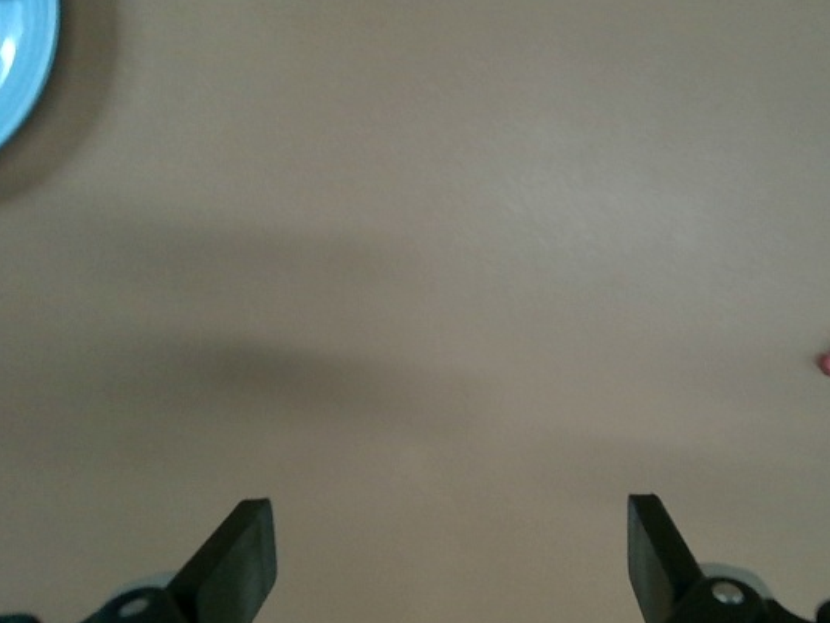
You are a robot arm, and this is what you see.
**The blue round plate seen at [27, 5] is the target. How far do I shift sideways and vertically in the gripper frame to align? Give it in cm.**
20.6 centimeters left, 17.6 centimeters up

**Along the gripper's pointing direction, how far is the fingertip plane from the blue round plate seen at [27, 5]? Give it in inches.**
5.4 inches

